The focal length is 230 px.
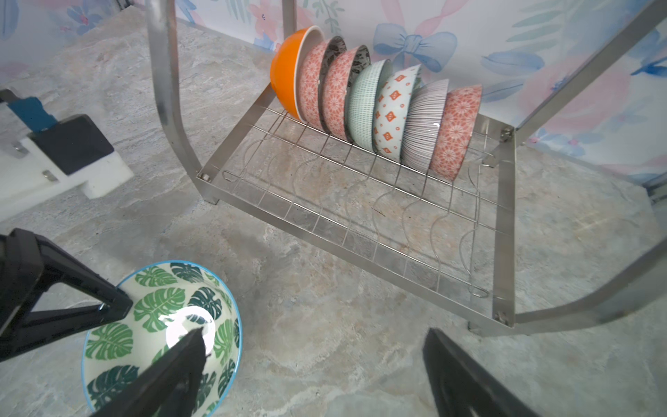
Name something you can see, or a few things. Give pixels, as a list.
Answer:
- dish rack (505, 223)

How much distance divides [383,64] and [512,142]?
0.739ft

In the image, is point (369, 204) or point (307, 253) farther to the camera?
point (369, 204)

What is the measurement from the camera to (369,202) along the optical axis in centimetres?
35.6

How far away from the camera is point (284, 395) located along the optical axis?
242mm

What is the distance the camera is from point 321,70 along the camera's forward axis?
0.294m

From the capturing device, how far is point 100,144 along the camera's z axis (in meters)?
0.156

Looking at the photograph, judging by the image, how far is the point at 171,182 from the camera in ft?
1.136

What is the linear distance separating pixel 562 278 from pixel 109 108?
74.4 cm

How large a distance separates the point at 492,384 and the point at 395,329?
24.3 centimetres

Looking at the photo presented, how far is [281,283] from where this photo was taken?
0.962 feet

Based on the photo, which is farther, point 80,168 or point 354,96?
point 354,96

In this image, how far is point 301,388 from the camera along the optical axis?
0.809 ft

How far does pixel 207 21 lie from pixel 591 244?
0.833m

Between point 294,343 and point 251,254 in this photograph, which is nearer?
point 294,343

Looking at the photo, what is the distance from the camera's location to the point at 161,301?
22.4 cm

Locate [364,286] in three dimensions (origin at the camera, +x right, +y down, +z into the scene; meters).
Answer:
(0.063, 0.094, 0.298)

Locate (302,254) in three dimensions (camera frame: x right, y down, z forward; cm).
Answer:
(-1.7, 5.9, 31.1)
